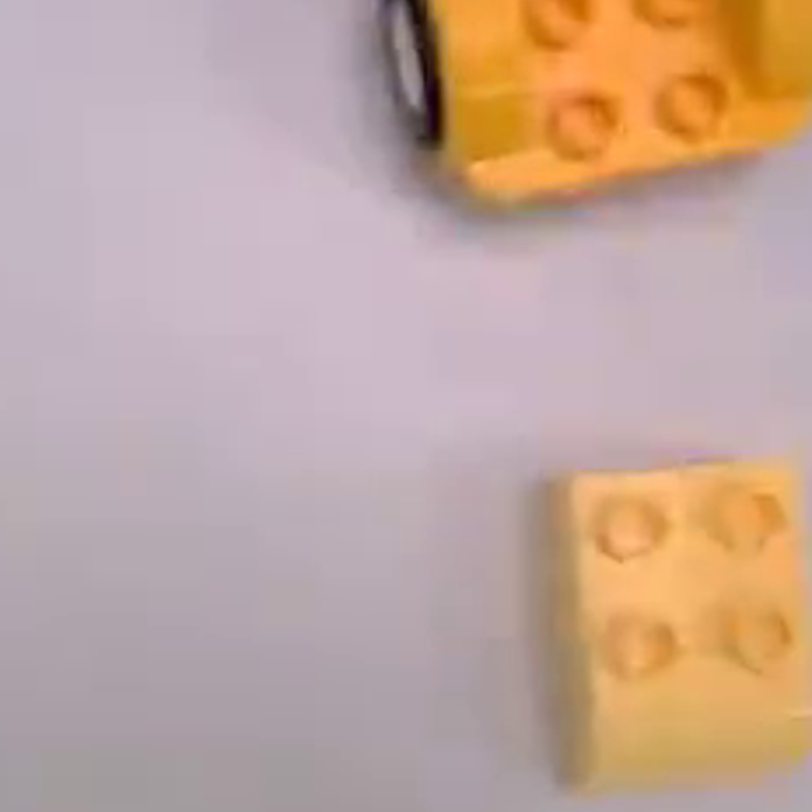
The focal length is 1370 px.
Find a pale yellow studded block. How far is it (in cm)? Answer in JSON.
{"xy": [691, 656], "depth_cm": 19.3}
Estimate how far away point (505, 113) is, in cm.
18.5
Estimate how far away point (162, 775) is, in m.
0.211
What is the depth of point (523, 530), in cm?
21.2
